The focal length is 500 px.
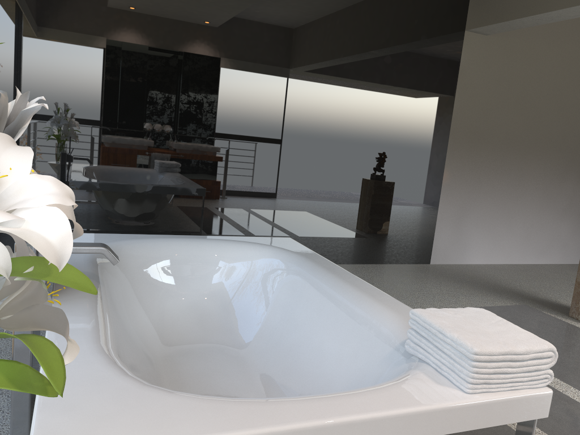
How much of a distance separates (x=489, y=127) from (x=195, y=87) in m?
3.03

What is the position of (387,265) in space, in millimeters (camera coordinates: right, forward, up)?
(948, 4903, -516)

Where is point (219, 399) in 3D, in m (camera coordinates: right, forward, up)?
(-0.17, 1.19, -0.44)

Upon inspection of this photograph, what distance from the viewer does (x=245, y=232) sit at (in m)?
4.32

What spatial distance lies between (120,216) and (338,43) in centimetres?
233

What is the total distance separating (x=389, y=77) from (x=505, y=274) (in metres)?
2.28

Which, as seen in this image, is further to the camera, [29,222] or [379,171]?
[379,171]

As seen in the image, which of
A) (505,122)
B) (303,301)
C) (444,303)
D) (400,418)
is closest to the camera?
(400,418)

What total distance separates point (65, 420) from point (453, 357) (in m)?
0.99

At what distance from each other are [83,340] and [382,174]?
12.2 ft

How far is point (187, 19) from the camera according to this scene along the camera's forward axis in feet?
12.6

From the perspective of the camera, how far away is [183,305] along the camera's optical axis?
106 inches

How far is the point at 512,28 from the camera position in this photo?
4539 millimetres

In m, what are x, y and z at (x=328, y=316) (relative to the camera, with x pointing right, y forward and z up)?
(0.17, 2.21, -0.46)

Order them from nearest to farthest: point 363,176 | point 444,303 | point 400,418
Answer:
point 400,418, point 444,303, point 363,176

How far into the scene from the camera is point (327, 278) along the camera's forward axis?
7.77ft

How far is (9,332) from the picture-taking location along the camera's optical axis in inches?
101

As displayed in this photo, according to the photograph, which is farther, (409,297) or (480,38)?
(480,38)

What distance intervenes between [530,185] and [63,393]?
213 inches

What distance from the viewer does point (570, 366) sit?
289 centimetres

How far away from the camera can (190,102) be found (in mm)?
3952

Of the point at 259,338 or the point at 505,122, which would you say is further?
the point at 505,122

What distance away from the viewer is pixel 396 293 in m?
3.99
